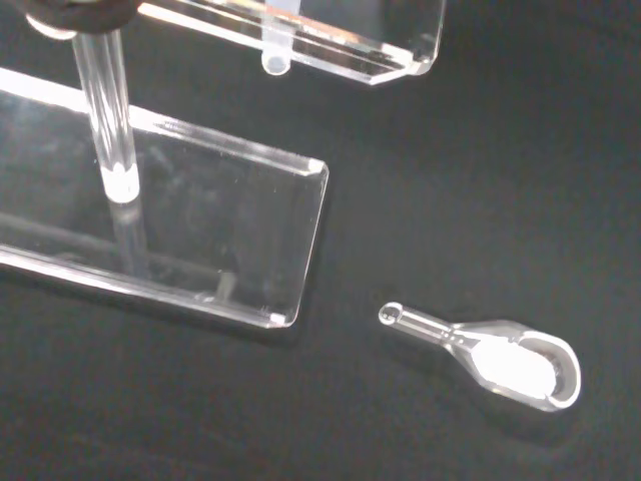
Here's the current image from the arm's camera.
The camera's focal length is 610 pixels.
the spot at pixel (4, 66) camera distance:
328 mm.
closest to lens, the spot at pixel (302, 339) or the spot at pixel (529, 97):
The spot at pixel (302, 339).
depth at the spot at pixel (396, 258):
334 mm.
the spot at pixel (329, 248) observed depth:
328 mm.
